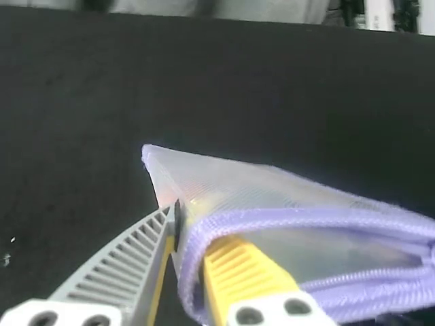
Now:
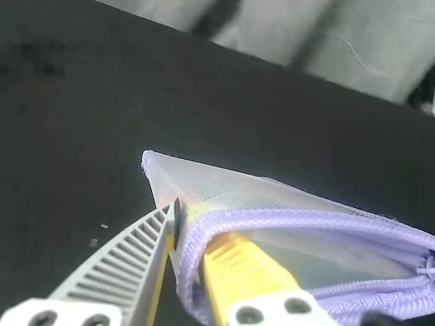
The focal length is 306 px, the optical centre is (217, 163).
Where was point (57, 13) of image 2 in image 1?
out of view
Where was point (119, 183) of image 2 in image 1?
[20, 198]
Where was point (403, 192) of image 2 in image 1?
[306, 121]
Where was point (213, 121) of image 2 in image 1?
[104, 104]
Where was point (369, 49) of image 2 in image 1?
out of view
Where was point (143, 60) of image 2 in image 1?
[12, 60]
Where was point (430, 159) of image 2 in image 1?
[326, 81]
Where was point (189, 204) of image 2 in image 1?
moved
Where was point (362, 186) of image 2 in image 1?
[266, 127]
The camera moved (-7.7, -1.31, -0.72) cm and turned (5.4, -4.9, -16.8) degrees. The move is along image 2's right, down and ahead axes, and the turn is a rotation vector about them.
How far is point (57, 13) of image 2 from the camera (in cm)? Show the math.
Same point in image 1: out of view, so can't triangulate
Depth ≈ 45.1 cm
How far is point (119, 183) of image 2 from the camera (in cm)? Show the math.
Same point in image 1: (20, 198)
Lens distortion: small
Without the rotation = (20, 198) rotated by (-5.4, 4.9, 16.8) degrees = (48, 172)
Shift in x = 48 - 119 = -71 px
Pixels from centre = 48 - 217 = -169 px
Depth = (focal length * move right - pixels from centre * move ahead) / shift = (306 * (-7.7) - (-169) * (-0.72)) / (-71) = (-2356.2 - 121.68) / (-71) = -2477.88 / (-71) = 34.9 cm
